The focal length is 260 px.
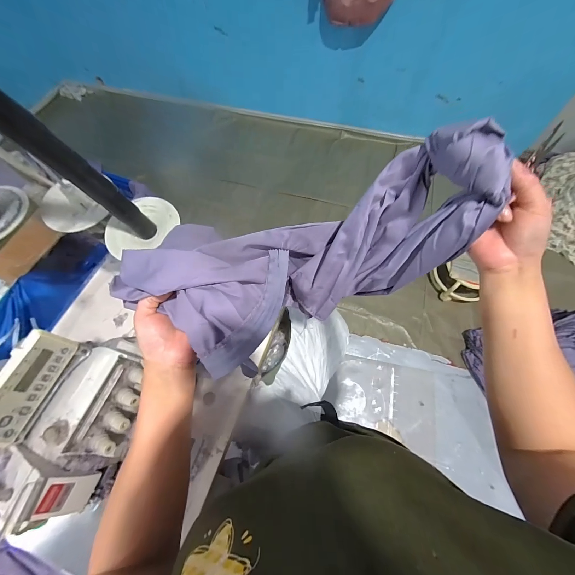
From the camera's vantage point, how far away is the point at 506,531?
0.544 ft

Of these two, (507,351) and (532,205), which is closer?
(532,205)

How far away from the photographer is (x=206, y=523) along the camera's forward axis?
0.801ft

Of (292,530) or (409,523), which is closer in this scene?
(409,523)

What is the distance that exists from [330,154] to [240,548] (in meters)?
2.214

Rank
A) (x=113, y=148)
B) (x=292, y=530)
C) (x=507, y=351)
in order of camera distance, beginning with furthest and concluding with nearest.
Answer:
(x=113, y=148)
(x=507, y=351)
(x=292, y=530)

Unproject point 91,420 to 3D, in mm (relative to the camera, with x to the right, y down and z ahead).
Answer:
(-285, 194, 381)

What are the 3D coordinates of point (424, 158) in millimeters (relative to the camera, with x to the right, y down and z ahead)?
(157, -148, 301)

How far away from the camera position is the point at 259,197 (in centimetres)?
179.6

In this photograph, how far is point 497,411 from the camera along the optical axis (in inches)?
12.14

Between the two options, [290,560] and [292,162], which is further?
[292,162]

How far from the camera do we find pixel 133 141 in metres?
1.729

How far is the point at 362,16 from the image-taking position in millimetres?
1415

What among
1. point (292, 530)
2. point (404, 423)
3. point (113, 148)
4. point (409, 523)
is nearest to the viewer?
point (409, 523)

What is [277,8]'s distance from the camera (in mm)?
2001

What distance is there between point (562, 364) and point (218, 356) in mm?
371

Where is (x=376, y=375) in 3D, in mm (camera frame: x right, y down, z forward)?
(457, 450, 1348)

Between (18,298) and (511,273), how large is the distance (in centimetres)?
113.6

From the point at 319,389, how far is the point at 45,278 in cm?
99.1

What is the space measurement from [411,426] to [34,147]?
60.00 inches

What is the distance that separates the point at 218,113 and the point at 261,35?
0.762 metres

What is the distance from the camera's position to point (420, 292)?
1.557m

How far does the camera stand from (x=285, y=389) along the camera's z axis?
82.9 cm
